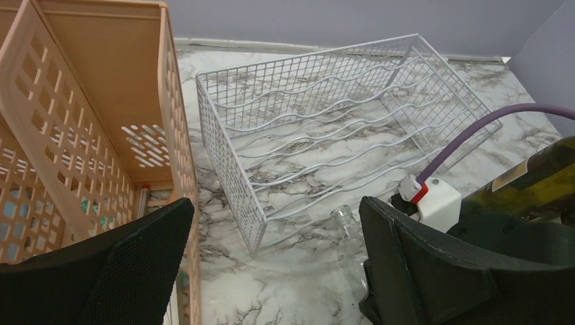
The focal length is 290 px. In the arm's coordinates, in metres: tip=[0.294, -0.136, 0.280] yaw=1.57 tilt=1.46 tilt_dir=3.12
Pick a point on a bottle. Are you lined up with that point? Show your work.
Bottle: pixel (529, 193)
Going straight down, the gripper lands at: (242, 296)
Error right in the picture ≈ 0.348 m
Error up in the picture ≈ 0.107 m
Picture right, in the arm's axes = (cos(yaw), sin(yaw)) = (cos(1.57), sin(1.57)) = (0.001, 1.000)
Picture up, in the arm's axes = (-sin(yaw), cos(yaw)) = (-1.000, 0.001)
Move = error right * picture right + error up * picture up = 0.348 * (0.001, 1.000) + 0.107 * (-1.000, 0.001) = (-0.107, 0.348) m
Target = tip + move = (0.294, -0.136) + (-0.107, 0.348) = (0.187, 0.212) m
Length of the move = sqrt((-0.107)^2 + 0.348^2) = 0.364 m
Lined up (within 0.02 m)? 0.364 >= 0.02, so no
